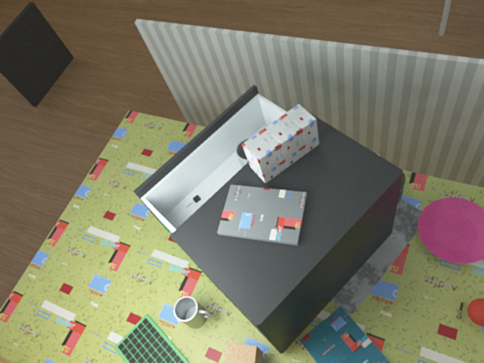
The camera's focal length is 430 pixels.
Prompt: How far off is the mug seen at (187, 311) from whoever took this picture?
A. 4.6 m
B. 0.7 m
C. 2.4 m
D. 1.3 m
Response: D

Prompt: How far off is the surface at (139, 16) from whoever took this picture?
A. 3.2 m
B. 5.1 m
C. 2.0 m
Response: A

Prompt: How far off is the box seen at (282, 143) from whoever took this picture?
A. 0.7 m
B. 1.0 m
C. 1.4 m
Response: B

